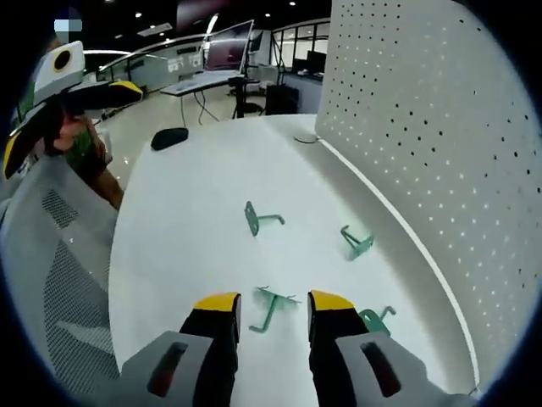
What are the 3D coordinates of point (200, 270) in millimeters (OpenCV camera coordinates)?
(-78, 64, 173)

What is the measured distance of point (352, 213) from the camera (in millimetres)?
241

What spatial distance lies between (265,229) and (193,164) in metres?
0.198

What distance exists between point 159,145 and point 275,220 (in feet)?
1.088

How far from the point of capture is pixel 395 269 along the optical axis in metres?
0.181

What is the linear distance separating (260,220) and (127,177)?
219.2cm

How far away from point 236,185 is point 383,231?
22.7 centimetres

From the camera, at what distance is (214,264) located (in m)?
0.179

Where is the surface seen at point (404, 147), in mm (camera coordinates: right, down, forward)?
(187, -89, 195)

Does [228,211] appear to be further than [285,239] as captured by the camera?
Yes

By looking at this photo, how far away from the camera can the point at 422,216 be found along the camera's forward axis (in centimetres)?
19.2

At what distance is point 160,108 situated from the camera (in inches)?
124.80

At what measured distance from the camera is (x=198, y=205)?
23.4cm

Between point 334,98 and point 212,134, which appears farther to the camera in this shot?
point 212,134

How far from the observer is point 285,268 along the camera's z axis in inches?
7.17

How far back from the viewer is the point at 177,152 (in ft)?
1.091

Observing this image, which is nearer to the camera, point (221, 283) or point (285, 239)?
point (221, 283)

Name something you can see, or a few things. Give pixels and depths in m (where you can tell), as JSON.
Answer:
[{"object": "counter", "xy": [186, 229], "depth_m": 0.207}, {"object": "mounting plate", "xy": [424, 144]}]
